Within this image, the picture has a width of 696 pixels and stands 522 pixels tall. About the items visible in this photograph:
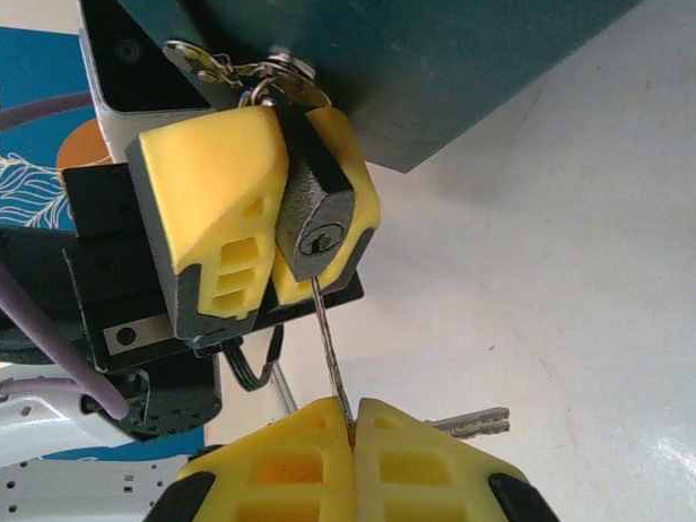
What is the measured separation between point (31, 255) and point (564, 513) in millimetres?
240

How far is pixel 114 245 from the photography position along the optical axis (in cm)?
14.6

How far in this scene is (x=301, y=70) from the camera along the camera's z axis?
0.092 meters

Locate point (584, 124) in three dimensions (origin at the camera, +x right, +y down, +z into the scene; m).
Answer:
(0.076, -0.044, 0.143)

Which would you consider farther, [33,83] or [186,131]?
[33,83]

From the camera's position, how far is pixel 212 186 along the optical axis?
0.092m

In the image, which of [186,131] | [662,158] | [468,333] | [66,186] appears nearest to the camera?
[186,131]

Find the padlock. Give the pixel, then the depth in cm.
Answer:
(316, 225), 9.6 cm

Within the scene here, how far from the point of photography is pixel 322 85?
0.323ft

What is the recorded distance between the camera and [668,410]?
0.120 metres

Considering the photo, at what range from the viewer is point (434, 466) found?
0.235 ft

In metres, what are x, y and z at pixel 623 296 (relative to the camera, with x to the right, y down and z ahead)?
(0.082, 0.011, 0.132)

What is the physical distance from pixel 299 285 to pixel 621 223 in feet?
0.320

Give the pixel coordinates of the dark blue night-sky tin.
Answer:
(438, 61)

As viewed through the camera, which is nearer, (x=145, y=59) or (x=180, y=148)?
(x=180, y=148)

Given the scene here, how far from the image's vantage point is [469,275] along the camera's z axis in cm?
20.7

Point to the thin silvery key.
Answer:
[330,349]

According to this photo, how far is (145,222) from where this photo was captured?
0.115m

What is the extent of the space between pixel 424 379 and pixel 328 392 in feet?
0.750

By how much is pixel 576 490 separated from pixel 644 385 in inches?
1.96
